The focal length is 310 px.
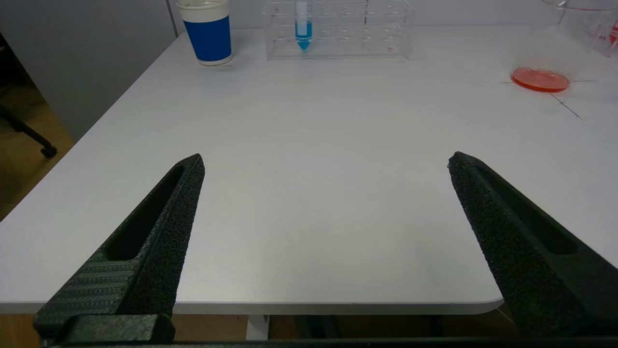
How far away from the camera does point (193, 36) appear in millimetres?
489

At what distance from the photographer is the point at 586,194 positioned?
272mm

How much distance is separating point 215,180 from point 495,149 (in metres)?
0.288

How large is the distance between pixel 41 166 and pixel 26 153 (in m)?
0.198

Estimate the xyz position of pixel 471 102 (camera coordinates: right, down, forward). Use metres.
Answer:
(0.214, -0.089, 0.399)

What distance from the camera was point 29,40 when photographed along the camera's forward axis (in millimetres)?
778

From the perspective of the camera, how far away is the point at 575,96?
0.395m

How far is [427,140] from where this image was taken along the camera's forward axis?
1.114 feet

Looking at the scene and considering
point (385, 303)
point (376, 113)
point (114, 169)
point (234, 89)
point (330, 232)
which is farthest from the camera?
point (234, 89)

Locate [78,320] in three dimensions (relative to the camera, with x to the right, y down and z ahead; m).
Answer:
(-0.045, 0.029, 0.061)

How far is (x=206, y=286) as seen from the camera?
8.67 inches

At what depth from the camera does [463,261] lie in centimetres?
22.8

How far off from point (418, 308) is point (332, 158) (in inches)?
6.42

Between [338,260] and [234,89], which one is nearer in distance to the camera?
[338,260]

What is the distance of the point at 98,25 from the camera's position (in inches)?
29.15

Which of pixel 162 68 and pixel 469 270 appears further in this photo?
pixel 162 68

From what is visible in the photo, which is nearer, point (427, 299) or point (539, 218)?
point (539, 218)

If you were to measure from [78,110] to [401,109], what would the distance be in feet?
3.193

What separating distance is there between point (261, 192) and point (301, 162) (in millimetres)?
56

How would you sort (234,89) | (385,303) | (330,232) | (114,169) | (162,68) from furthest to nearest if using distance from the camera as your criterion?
(162,68), (234,89), (114,169), (330,232), (385,303)

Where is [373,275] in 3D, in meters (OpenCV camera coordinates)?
(0.048, 0.074, 0.222)

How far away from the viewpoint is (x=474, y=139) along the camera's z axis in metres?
0.338

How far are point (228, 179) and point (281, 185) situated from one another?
5.3 centimetres
